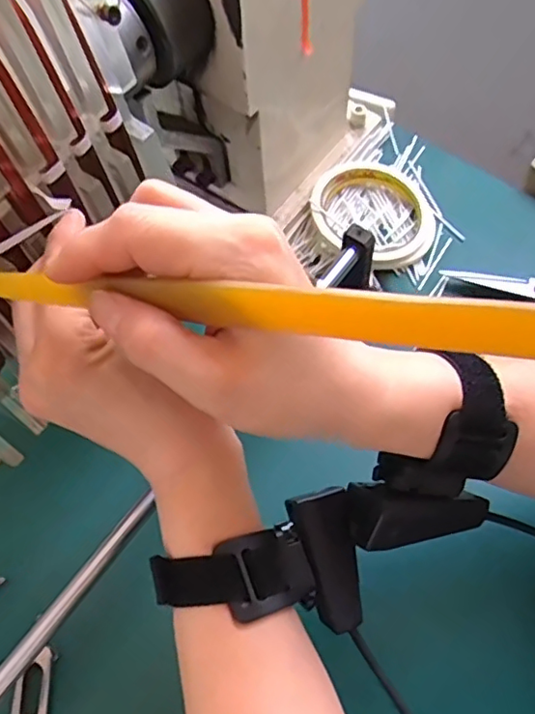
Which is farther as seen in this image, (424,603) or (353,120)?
(353,120)

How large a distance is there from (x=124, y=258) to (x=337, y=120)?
1.163 feet

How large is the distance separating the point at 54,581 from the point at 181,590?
0.139m

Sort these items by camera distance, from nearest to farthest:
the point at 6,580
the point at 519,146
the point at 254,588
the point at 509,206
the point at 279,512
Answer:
the point at 254,588
the point at 279,512
the point at 6,580
the point at 509,206
the point at 519,146

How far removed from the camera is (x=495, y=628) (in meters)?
0.359

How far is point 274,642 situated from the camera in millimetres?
231

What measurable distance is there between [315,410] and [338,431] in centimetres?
1.6

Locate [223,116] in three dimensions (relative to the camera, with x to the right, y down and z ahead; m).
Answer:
(-0.025, -0.145, 0.403)

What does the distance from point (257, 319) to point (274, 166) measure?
358 mm

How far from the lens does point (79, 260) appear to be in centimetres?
20.1

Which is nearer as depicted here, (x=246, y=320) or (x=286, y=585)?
(x=246, y=320)

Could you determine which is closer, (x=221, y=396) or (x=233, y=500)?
(x=221, y=396)

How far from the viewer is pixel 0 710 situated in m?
0.322

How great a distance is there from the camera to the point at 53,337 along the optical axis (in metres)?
0.237

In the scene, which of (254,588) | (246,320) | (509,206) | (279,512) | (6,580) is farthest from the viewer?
(509,206)

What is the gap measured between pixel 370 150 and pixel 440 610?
371mm

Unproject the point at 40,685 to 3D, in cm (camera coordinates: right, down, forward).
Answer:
(-12.8, 18.5, 31.7)

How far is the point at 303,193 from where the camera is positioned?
0.475m

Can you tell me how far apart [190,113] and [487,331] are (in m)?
0.338

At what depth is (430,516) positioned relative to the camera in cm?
26.9

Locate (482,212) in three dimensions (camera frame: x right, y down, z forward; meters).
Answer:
(0.175, -0.114, 0.486)

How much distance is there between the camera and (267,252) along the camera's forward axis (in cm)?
19.3

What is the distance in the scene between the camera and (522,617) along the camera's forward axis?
357 millimetres
